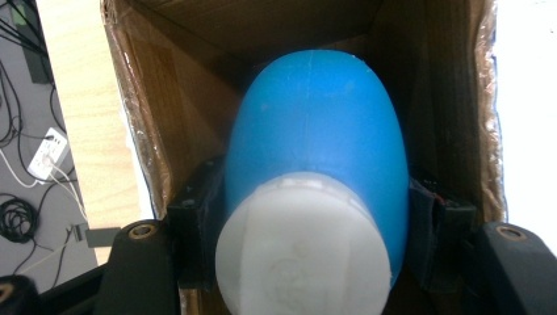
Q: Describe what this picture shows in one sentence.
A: A gripper's black fingers sit on either side of a blue bottle with a white cap, above a cardboard box on a table, with cables and a power strip on the floor to the left.
Q: What depth would a depth sensor at the camera report for point (x=204, y=36)? In centimeters, please. Tell me briefly.
A: 13.4 cm.
Q: Give the 3D distance separating point (x=518, y=41) and point (x=36, y=172). In centimeters, please. Tell me briefly.
A: 143.0 cm or so.
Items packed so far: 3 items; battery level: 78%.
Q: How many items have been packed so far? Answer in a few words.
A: 3 items
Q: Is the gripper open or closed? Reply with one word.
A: Open
Q: Depth estimate for the box at (x=164, y=118), please. In centimeters, please. Tell me briefly.
A: That's 9.8 cm.
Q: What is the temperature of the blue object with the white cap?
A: The photo can't show its temperature, so I can't tell.
